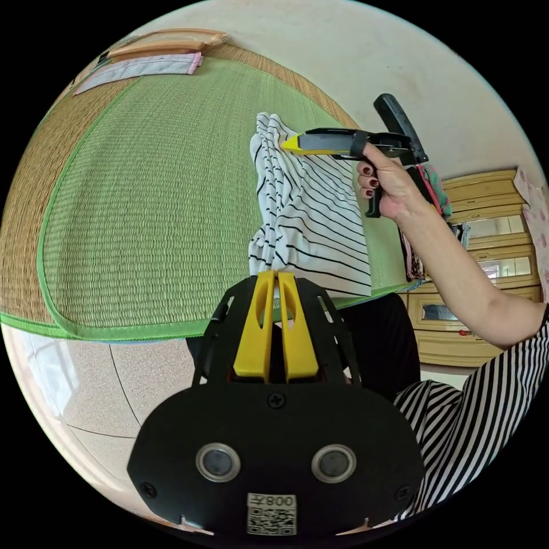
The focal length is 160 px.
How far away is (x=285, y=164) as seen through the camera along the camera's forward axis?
0.307 metres

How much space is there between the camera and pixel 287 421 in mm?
42

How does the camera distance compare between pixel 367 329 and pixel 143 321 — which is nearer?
pixel 143 321

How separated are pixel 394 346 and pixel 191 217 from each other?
0.876 metres

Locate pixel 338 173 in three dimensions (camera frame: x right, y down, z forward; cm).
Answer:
(22.1, -37.4, 47.5)

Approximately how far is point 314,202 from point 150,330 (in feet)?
1.382

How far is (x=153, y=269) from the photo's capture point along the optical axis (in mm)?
192

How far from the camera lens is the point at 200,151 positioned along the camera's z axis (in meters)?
0.238

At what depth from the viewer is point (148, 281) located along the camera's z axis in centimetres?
18.6

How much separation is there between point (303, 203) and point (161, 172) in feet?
0.964

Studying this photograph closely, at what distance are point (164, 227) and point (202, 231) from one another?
6.1 centimetres

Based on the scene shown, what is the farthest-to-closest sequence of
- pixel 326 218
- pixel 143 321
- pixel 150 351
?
pixel 150 351
pixel 326 218
pixel 143 321

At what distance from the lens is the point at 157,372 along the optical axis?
0.735 meters

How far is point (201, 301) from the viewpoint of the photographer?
22.6cm

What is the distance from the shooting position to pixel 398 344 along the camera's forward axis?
1.921 feet

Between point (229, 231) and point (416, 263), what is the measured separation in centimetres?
136.2

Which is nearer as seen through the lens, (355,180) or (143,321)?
(143,321)

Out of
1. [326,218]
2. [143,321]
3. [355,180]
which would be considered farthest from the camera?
[355,180]

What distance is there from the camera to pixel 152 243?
19.2 cm

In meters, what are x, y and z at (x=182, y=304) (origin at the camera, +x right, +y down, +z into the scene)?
(-0.136, 0.037, 0.210)

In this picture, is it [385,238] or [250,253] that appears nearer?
[250,253]

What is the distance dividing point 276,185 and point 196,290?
0.256 m

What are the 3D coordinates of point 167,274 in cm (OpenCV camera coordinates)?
(-15.8, -0.7, 20.3)
